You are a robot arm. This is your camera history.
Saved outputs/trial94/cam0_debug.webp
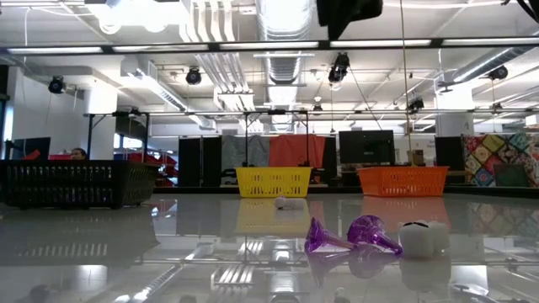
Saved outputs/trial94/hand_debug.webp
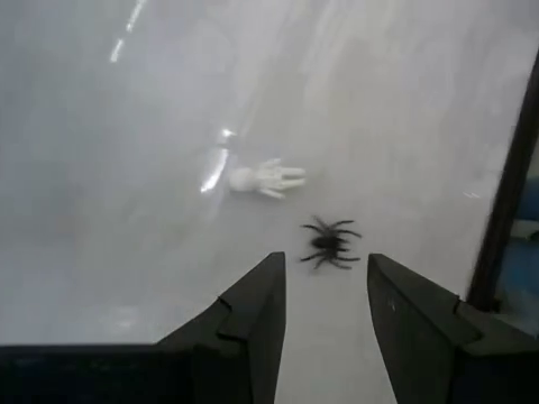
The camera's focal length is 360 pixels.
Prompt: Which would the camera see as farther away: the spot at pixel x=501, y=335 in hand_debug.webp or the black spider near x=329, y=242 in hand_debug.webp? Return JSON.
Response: {"estimate": "black spider near x=329, y=242 in hand_debug.webp"}

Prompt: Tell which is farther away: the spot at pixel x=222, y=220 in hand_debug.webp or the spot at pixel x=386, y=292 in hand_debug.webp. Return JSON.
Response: {"estimate": "spot at pixel x=222, y=220 in hand_debug.webp"}

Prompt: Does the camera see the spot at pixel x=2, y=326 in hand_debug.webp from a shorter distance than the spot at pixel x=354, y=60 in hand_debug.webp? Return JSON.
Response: {"estimate": true}

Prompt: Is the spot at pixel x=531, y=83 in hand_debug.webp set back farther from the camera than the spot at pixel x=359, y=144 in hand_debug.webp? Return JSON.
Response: {"estimate": true}

